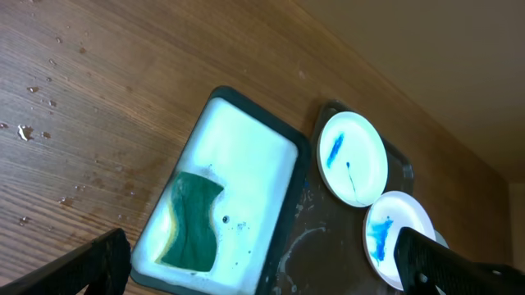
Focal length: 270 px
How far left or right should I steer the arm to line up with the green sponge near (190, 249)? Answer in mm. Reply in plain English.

For the green sponge near (190, 249): 93 millimetres to the left.

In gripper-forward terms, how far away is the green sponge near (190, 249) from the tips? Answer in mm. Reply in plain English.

Roughly 179 millimetres.

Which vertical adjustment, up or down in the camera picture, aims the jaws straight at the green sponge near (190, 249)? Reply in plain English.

Down, in the camera frame.

